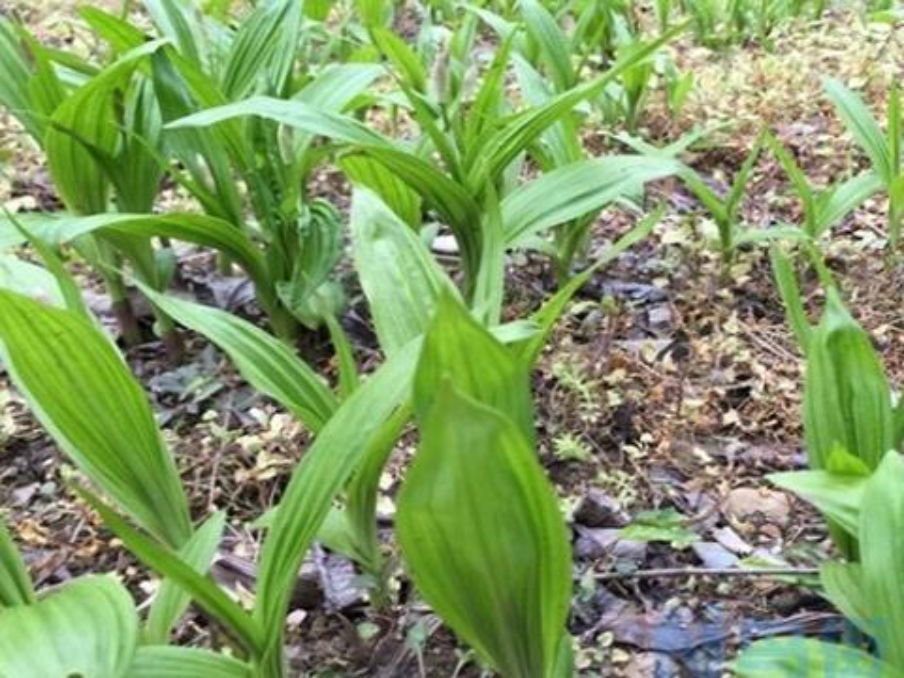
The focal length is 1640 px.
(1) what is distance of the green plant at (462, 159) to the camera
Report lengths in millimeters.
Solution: The green plant at (462, 159) sits about 1322 mm away.
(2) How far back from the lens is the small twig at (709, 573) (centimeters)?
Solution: About 108.0 cm.
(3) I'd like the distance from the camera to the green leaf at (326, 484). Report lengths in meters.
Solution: Maybe 0.941 m.
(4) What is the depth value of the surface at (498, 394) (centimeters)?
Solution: Somewhere near 92.1 cm.
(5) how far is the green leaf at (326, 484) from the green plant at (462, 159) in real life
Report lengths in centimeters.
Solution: Close to 45.2 cm.
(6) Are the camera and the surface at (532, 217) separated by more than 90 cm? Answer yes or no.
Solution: yes
